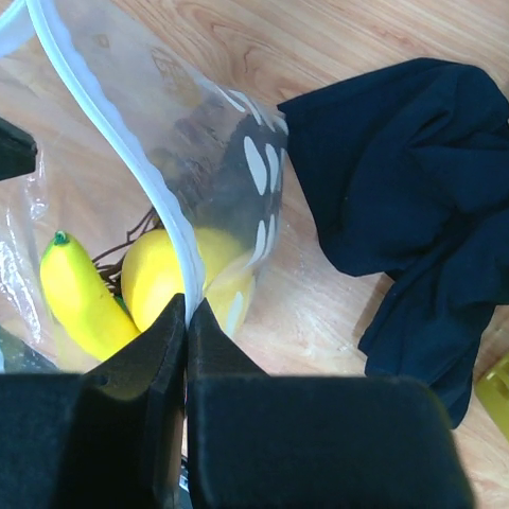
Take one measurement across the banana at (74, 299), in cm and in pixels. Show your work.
Actual span ≈ 2.9 cm
Opposite edges: (54, 313), (103, 281)
Apparent span = √((103 - 54)² + (313 - 281)²) = 59 px
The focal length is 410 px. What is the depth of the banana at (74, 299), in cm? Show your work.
Depth = focal length · actual span / apparent span = 410 · 2.9 / 59 = 20.2 cm
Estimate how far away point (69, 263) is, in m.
0.194
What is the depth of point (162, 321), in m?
0.115
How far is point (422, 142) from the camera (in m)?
0.325
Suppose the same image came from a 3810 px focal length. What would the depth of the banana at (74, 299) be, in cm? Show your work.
Depth = focal length · actual span / apparent span = 3810 · 2.9 / 59 = 187.3 cm
